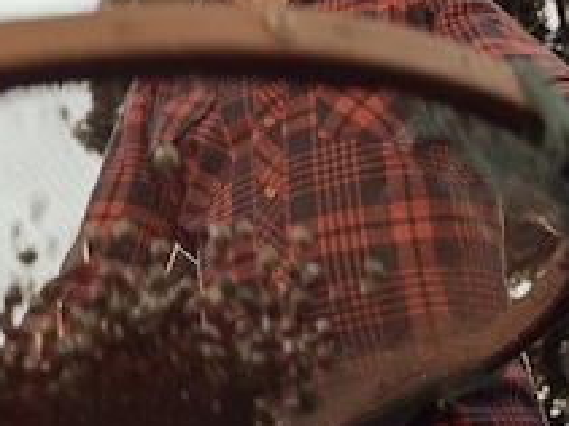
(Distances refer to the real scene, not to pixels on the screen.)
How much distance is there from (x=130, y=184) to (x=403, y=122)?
550 millimetres

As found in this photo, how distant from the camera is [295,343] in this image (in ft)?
6.60

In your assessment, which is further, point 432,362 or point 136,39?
point 432,362

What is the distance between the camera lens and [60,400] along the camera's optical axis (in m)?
1.93

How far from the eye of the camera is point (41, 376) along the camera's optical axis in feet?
6.28

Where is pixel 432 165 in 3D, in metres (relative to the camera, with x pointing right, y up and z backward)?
(0.15, 0.05, -2.04)

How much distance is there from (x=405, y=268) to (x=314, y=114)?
0.66 feet

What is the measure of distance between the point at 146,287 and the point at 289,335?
0.54 feet

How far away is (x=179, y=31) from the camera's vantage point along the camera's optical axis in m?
1.45

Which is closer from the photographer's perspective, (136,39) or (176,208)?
(136,39)

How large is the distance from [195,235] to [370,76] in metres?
0.90

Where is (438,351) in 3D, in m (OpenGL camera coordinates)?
(0.17, -0.15, -2.15)

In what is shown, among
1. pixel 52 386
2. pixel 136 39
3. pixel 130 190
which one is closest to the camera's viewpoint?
pixel 136 39

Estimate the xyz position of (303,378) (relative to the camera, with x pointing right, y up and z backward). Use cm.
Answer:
(2, -17, -204)

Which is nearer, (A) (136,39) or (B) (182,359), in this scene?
(A) (136,39)

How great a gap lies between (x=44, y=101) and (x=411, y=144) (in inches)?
18.9

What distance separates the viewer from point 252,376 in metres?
1.97

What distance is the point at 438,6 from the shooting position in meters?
2.34

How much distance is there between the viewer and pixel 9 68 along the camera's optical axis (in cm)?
143

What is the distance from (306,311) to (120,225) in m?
0.25

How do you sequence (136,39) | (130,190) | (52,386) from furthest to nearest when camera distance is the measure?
(130,190) → (52,386) → (136,39)

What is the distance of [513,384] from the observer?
7.40 feet

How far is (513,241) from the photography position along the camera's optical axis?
222 cm
